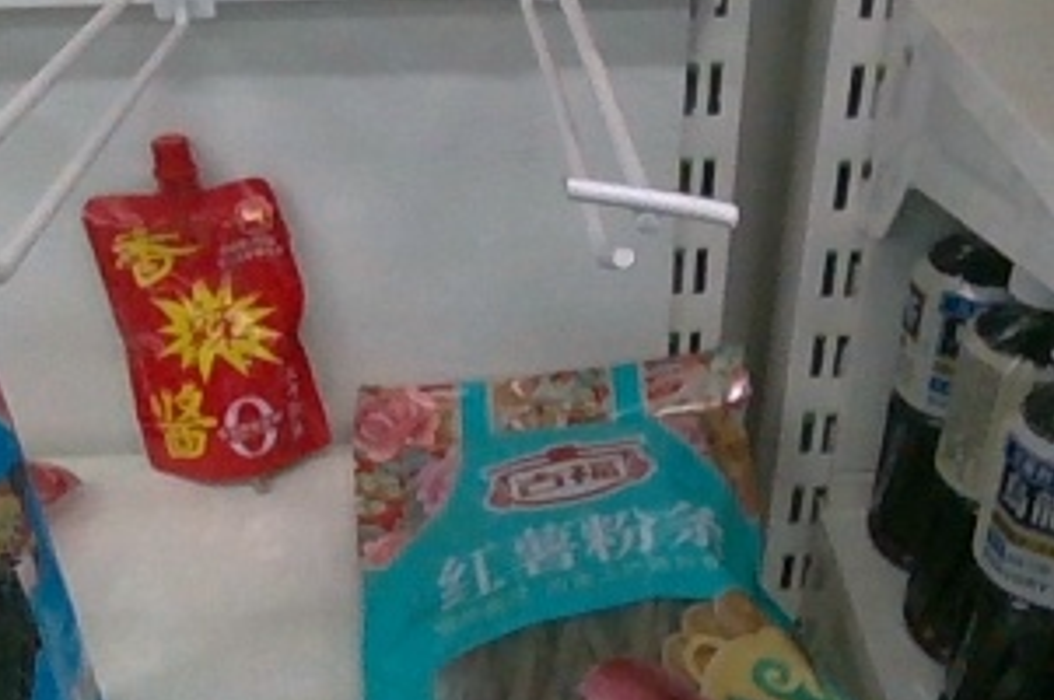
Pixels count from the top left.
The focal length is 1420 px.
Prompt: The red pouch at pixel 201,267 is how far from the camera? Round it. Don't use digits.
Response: Sixty-nine centimetres.

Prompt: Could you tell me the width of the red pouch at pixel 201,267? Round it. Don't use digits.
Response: Nine centimetres.

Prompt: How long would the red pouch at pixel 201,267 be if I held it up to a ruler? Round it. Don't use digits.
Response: Eighteen centimetres.

